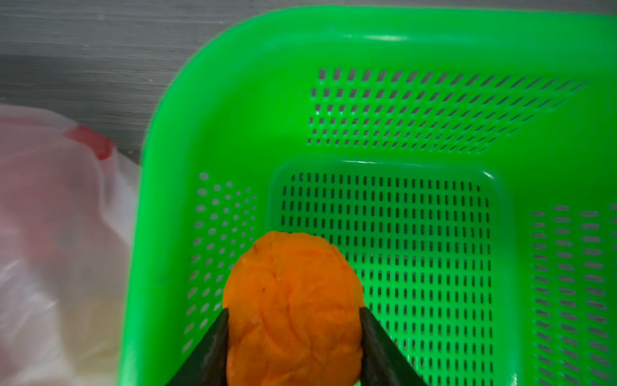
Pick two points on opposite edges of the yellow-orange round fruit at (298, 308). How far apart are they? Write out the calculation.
Physical size ~ 5.1 cm
Endpoints: (228, 308), (359, 308)
Apparent size = 359 - 228 = 131 px
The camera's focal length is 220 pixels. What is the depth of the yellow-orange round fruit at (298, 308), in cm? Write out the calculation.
Depth = focal length * physical size / apparent size = 220 * 5.1 / 131 = 8.6 cm
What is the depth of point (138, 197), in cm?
8.8
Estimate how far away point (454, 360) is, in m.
0.163
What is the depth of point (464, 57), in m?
0.095
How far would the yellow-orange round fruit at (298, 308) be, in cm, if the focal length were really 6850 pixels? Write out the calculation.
Depth = focal length * physical size / apparent size = 6850 * 5.1 / 131 = 266.7 cm
